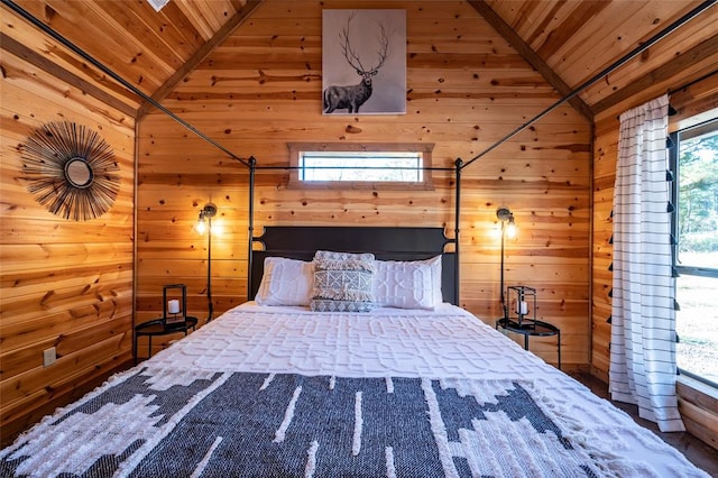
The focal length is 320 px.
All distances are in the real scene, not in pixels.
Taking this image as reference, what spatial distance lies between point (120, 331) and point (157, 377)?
2161 millimetres

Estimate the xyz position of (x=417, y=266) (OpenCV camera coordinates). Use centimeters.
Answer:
(46, 21, 248)

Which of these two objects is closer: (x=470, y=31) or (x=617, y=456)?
(x=617, y=456)

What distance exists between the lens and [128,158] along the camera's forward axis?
9.48 feet

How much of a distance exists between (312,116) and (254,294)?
1703mm

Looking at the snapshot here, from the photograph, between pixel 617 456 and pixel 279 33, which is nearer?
pixel 617 456

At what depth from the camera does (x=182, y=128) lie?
2988 millimetres

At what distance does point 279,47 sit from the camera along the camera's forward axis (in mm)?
2963

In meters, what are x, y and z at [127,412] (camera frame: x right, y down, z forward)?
(-0.66, 0.49, 0.91)

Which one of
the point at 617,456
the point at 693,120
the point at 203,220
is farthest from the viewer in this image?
the point at 203,220

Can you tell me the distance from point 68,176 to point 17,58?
0.73 metres

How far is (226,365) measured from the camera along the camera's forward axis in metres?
1.29

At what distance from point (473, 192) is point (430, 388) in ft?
7.26

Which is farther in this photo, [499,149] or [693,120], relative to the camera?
[499,149]

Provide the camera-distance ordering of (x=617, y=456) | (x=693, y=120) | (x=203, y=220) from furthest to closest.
1. (x=203, y=220)
2. (x=693, y=120)
3. (x=617, y=456)

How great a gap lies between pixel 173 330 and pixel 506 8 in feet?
12.4

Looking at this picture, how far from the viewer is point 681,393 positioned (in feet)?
6.68

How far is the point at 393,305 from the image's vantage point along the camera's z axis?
2.35 meters

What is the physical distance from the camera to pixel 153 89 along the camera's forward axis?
292 centimetres

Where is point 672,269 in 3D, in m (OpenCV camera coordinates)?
(2.04, 0.20, 2.08)

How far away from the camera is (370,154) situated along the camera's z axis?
2996mm

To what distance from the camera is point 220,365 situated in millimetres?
1287

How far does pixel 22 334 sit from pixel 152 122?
1.95 m
